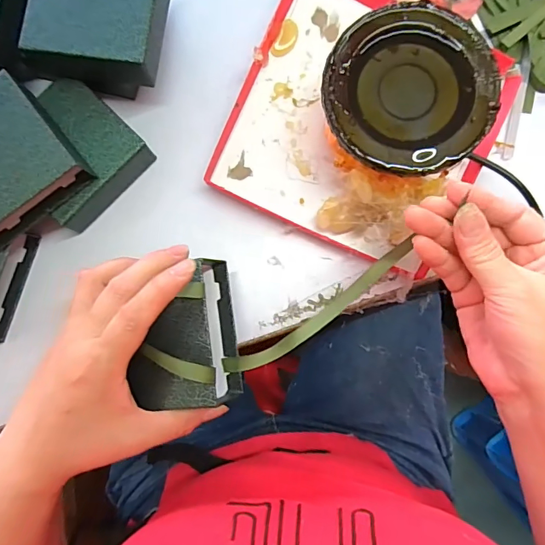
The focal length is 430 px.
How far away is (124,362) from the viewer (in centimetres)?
25.5

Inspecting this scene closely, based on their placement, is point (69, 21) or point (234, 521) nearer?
point (234, 521)

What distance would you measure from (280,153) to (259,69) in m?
0.070

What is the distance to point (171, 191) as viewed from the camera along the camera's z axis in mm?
366

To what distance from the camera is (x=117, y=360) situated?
25.2cm

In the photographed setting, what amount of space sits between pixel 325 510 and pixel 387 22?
31.5 cm

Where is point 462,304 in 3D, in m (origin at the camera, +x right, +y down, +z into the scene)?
(0.126, 0.021, 0.293)

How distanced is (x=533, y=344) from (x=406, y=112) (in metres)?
0.167

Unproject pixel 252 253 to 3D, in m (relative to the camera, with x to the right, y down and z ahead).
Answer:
(-0.018, -0.017, 0.361)

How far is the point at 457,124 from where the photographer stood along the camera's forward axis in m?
0.289

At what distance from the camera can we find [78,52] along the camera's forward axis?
0.975ft

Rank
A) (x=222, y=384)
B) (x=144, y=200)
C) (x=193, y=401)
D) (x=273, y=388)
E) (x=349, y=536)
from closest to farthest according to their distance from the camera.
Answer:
(x=349, y=536) → (x=193, y=401) → (x=222, y=384) → (x=144, y=200) → (x=273, y=388)

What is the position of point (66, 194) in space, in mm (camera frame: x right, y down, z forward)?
(-160, -61, 327)

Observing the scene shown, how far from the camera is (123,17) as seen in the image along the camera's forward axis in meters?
0.299

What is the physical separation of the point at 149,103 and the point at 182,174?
7.1 cm

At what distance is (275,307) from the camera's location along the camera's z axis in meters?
0.359

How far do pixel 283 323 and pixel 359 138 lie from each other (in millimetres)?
156

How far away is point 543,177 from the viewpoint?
36.8 centimetres

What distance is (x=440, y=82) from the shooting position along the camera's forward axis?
0.966 feet

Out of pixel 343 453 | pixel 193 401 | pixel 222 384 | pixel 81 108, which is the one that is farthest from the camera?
pixel 343 453

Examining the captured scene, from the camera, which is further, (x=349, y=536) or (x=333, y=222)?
(x=333, y=222)

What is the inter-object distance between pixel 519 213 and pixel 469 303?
0.064m

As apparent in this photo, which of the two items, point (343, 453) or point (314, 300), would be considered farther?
point (343, 453)
